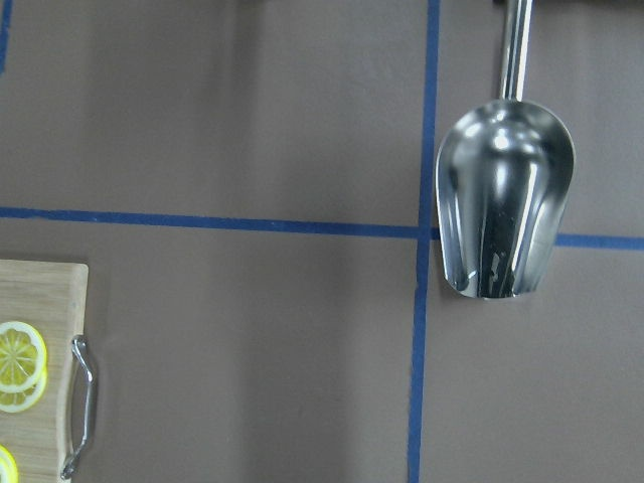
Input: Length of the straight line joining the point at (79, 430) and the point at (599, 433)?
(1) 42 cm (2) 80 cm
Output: (1) 42 cm
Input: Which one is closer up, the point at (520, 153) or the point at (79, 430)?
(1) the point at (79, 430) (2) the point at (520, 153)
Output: (2) the point at (520, 153)
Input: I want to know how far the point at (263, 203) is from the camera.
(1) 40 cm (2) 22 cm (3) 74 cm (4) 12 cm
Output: (1) 40 cm
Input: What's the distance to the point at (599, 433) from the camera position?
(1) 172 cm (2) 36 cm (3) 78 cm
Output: (2) 36 cm
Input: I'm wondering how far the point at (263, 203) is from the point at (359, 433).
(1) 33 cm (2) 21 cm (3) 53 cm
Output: (2) 21 cm
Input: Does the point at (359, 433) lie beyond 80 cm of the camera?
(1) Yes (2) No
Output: (2) No
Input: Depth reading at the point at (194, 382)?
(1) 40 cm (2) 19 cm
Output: (1) 40 cm
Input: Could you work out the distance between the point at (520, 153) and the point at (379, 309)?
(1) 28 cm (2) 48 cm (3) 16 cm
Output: (3) 16 cm
